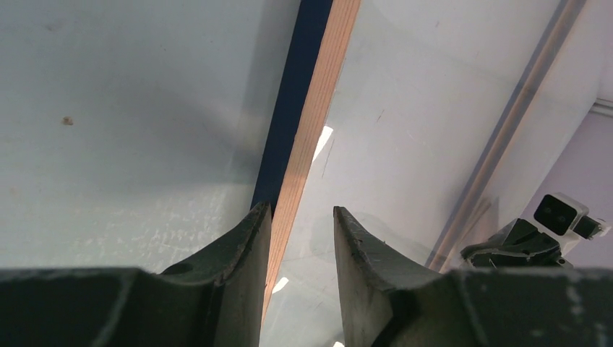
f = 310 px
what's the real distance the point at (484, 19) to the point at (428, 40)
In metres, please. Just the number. 0.070
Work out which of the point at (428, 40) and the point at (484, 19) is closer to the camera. point at (428, 40)
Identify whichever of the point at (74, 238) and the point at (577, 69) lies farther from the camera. point at (577, 69)
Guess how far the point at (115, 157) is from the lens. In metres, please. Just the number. 0.107
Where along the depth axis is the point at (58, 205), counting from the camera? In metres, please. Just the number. 0.103
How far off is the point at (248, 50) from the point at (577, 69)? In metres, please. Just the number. 0.576
